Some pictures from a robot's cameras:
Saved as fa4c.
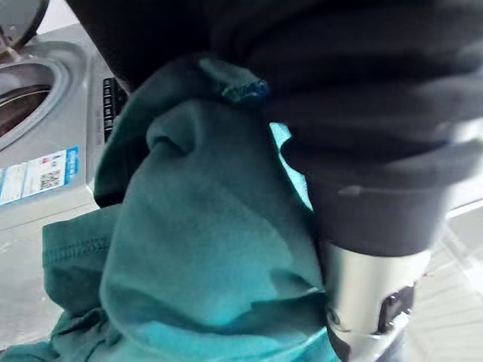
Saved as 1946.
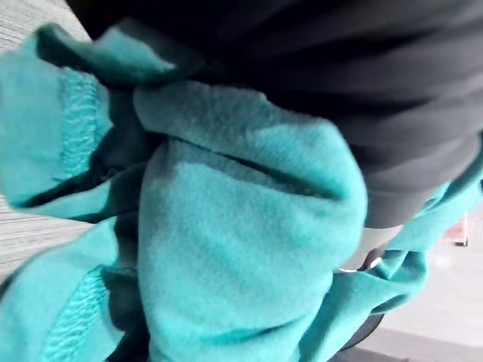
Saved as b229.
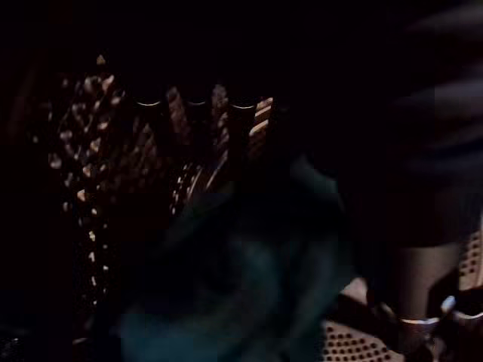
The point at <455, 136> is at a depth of 2 in.
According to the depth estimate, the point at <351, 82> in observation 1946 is 2 in from the camera.
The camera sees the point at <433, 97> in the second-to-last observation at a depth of 2 in.
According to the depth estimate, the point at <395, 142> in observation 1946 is 2 in from the camera.
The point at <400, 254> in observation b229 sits 3 in from the camera.
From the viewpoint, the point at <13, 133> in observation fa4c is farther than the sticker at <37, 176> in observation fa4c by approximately 2 in.
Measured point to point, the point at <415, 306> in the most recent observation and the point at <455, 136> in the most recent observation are 3 in apart.
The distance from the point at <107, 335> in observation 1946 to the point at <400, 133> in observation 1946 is 4 in.
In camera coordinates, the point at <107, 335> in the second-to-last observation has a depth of 3 in.
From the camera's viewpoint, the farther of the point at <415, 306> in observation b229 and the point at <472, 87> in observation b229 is the point at <415, 306> in observation b229.
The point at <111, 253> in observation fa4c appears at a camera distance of 3 in.
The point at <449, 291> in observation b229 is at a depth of 3 in.
